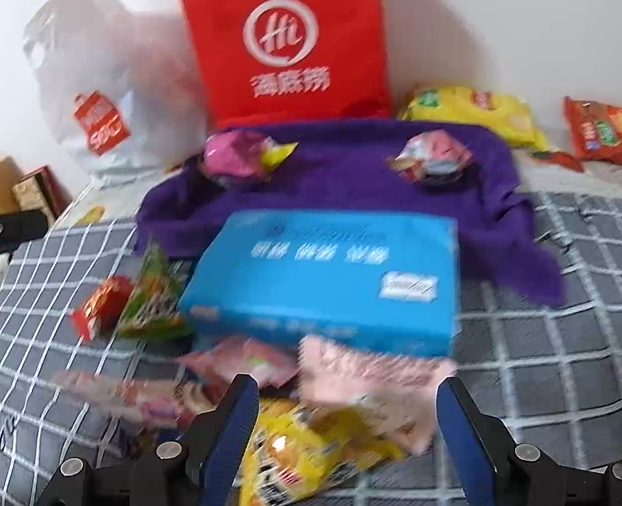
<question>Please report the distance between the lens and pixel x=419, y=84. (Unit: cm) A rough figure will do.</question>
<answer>45 centimeters</answer>
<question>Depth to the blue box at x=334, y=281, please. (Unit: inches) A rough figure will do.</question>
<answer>7 inches</answer>
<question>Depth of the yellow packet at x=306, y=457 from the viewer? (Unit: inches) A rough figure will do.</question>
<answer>5 inches</answer>
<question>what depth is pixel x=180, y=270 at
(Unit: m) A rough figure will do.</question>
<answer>0.30 meters</answer>
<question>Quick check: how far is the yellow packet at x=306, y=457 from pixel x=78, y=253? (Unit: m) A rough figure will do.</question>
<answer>0.37 meters</answer>
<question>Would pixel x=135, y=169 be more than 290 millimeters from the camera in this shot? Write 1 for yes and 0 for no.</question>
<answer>1</answer>
